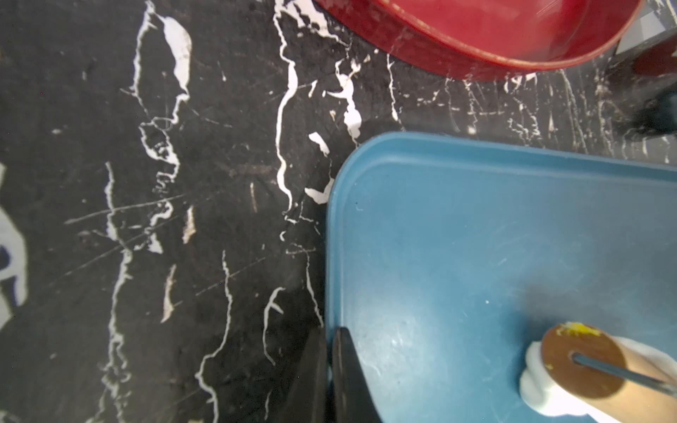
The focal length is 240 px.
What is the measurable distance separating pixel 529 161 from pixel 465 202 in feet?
0.155

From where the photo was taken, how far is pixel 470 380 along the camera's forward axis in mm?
110

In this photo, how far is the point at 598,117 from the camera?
162mm

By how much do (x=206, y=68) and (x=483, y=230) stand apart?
14.3 centimetres

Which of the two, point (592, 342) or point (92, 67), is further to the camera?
point (592, 342)

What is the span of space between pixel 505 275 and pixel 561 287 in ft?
0.128

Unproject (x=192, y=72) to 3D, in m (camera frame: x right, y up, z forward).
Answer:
(-0.053, 0.048, 0.091)

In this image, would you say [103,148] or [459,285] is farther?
[459,285]

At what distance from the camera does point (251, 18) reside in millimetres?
99

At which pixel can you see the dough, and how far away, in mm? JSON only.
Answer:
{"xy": [533, 380], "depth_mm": 111}

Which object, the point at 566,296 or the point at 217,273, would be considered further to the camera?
the point at 566,296

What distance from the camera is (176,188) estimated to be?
8.7cm

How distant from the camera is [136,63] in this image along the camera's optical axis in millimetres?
86

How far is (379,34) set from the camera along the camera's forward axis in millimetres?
105

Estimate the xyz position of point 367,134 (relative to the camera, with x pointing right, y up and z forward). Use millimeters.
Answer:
(17, 31, 110)

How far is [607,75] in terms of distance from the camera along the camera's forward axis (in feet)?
0.551

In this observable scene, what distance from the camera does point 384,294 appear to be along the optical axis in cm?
10.3

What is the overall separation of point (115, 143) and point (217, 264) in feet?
0.172
